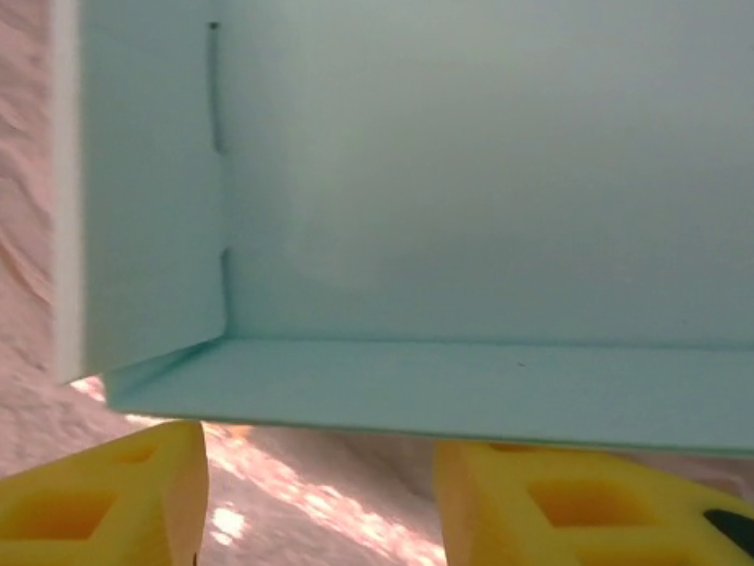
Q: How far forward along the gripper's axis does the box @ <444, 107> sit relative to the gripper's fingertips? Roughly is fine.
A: roughly 5 cm
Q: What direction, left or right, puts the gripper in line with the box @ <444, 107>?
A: right
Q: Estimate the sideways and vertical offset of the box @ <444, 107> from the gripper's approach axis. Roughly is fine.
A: right by 2 cm and up by 4 cm
